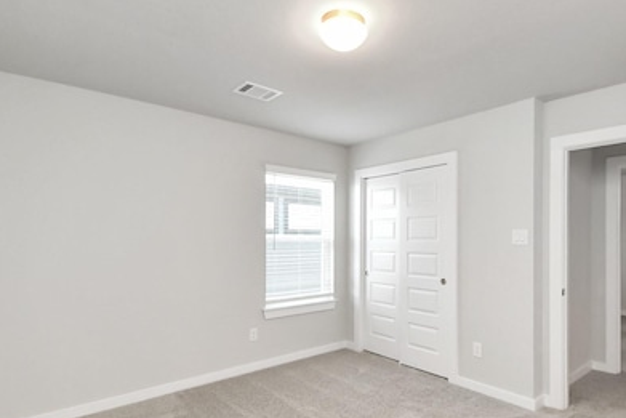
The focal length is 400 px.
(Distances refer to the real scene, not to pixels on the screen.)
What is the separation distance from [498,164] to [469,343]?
1601 mm

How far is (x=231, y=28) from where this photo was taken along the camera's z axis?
228 centimetres

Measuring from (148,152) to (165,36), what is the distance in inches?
54.6

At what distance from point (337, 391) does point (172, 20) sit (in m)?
2.91

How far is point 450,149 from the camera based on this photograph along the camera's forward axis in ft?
11.9

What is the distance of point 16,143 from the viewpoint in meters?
3.11

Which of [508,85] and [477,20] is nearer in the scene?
[477,20]

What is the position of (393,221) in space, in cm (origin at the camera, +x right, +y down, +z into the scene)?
(89, 15, 421)

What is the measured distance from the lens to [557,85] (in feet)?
8.90

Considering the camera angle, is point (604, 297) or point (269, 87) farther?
point (604, 297)

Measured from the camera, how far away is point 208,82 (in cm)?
307

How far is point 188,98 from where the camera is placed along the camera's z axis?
3447mm

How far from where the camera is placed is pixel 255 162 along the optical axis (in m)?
4.16

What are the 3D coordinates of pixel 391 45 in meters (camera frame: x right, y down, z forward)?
(0.47, -0.94, 2.32)

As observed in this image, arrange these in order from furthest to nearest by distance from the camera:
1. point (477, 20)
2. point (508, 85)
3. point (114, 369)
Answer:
point (114, 369)
point (508, 85)
point (477, 20)

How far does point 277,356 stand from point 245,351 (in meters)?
0.37

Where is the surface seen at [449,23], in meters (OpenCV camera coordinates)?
(0.72, -0.95, 2.04)

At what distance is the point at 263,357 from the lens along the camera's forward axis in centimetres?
406

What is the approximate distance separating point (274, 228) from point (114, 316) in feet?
5.37

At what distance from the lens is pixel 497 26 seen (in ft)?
6.68

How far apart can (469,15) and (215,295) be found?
309 centimetres

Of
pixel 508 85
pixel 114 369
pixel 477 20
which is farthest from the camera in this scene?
pixel 114 369
